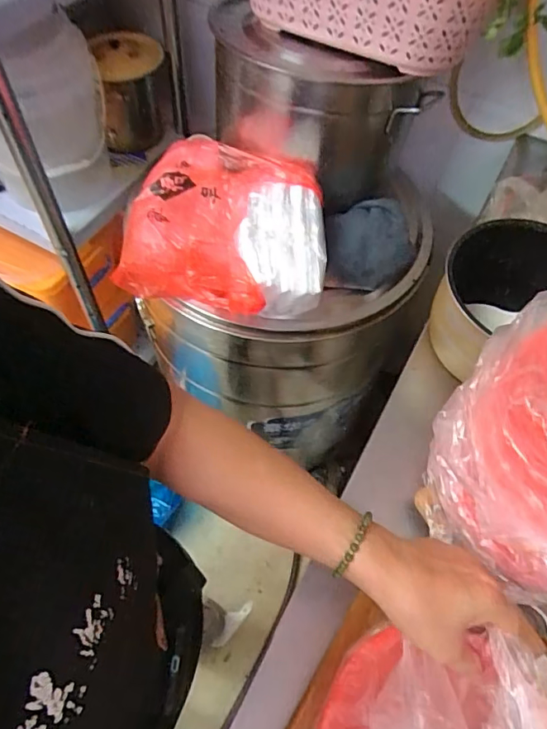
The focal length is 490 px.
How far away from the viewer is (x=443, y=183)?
90.4cm

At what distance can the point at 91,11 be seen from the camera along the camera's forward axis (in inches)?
34.54

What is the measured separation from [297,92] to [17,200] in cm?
61.1

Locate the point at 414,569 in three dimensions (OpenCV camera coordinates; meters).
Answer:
(0.102, 0.148, 0.351)

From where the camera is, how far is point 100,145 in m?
0.830

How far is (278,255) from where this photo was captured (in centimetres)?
64.5

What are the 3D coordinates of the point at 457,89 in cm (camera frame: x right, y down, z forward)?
(26.4, -39.4, 69.6)

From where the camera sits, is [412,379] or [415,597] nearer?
[415,597]

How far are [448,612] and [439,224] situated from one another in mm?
766

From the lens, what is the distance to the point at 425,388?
0.783 metres

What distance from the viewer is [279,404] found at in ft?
2.908

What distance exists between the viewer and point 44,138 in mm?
805

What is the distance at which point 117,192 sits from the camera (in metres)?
0.986

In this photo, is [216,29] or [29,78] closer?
[216,29]

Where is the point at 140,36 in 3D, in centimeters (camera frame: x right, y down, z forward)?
(-23.4, -57.4, 85.0)

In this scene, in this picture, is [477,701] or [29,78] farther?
[29,78]

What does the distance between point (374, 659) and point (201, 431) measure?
21.6 centimetres

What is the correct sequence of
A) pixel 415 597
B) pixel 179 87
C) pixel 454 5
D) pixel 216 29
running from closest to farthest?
pixel 415 597, pixel 454 5, pixel 216 29, pixel 179 87

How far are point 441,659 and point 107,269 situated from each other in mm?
1014

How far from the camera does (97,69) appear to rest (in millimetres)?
812

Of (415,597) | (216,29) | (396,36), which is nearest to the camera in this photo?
(415,597)

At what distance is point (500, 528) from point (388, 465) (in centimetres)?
51.4
